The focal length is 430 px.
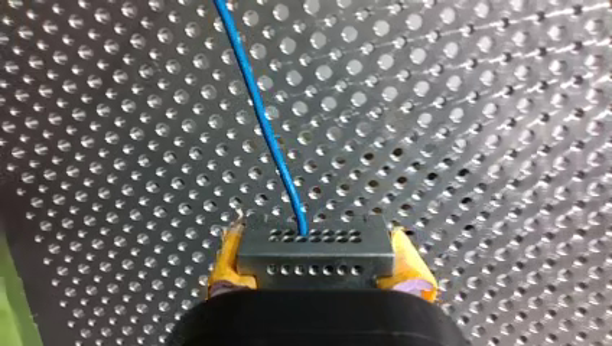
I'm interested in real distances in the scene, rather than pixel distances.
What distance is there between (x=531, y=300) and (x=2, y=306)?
0.433m

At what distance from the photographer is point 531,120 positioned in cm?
27.4

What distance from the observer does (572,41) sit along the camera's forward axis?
25.7 centimetres

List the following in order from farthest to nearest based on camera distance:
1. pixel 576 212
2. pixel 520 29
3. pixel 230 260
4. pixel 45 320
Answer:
pixel 45 320 > pixel 576 212 > pixel 520 29 > pixel 230 260

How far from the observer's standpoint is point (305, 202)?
31.1cm

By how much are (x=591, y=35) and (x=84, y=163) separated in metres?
0.348

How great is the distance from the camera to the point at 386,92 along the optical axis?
281 mm

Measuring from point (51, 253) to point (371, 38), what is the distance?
300 mm

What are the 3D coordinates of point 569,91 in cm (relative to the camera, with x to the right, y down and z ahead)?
(15.9, -5.7, 26.6)

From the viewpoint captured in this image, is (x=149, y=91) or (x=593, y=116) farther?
(x=149, y=91)

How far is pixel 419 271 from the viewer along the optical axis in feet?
0.375

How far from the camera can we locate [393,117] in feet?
0.933

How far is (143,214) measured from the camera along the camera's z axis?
331 mm

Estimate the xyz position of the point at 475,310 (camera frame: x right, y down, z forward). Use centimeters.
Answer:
(12.3, 9.2, 32.0)

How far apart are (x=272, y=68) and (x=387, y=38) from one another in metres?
0.076

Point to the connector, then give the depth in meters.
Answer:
(315, 253), 0.112 meters

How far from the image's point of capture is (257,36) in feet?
0.921

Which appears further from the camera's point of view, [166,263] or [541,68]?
[166,263]
